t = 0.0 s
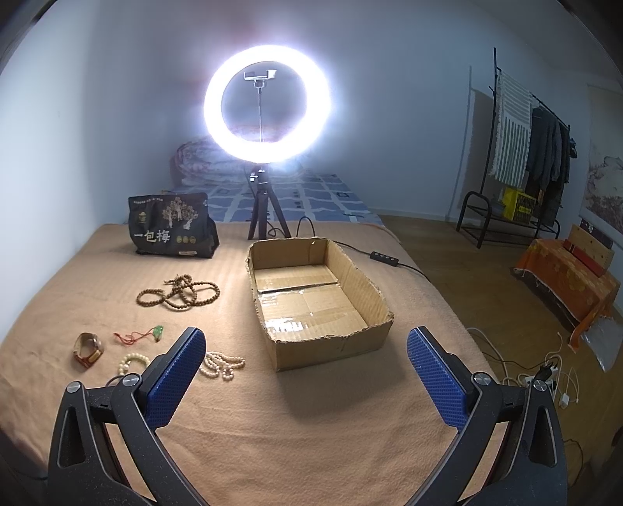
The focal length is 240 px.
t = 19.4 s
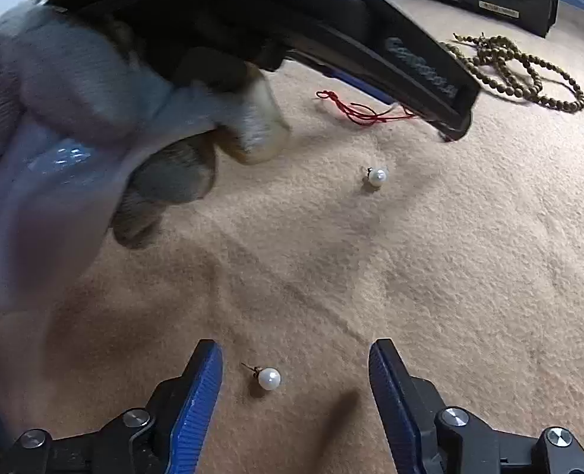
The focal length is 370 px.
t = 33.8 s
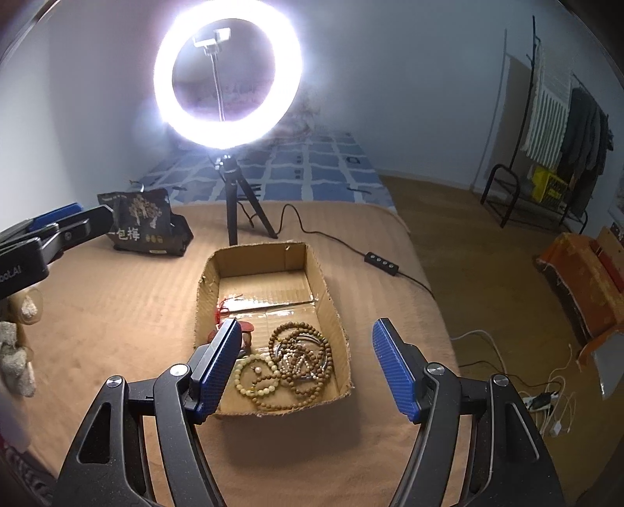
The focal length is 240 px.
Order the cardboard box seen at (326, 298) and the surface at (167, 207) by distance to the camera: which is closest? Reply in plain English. The cardboard box seen at (326, 298).
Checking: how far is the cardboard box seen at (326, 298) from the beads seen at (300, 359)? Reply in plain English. Around 9.0 centimetres, point to point.
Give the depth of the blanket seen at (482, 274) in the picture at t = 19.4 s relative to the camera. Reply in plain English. I'd estimate 14.1 centimetres.
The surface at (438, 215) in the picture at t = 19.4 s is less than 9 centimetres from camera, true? No.
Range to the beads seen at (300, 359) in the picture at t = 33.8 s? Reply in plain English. The beads seen at (300, 359) in the picture at t = 33.8 s sits about 29.7 centimetres away.
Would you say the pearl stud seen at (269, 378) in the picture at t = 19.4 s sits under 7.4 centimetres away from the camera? No.
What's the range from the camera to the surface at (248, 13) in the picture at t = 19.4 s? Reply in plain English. 7.3 centimetres, roughly.
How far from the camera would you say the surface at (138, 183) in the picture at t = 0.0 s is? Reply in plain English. Roughly 81.8 centimetres from the viewpoint.
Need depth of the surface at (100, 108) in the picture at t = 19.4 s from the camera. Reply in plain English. Estimated at 8.1 centimetres.
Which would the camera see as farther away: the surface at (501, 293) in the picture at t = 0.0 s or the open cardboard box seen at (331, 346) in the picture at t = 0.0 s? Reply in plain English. The surface at (501, 293) in the picture at t = 0.0 s is farther.
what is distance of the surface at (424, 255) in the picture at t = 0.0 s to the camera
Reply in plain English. Estimated at 132.4 centimetres.
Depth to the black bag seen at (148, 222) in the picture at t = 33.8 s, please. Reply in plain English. The camera is 41.3 centimetres from the black bag seen at (148, 222) in the picture at t = 33.8 s.
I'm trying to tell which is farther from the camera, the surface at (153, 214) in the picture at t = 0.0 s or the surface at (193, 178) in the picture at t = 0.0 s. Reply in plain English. The surface at (193, 178) in the picture at t = 0.0 s, I'd say.
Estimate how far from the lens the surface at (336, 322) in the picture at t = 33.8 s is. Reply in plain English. Estimated at 29.3 centimetres.
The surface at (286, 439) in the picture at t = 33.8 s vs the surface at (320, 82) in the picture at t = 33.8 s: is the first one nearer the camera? Yes.
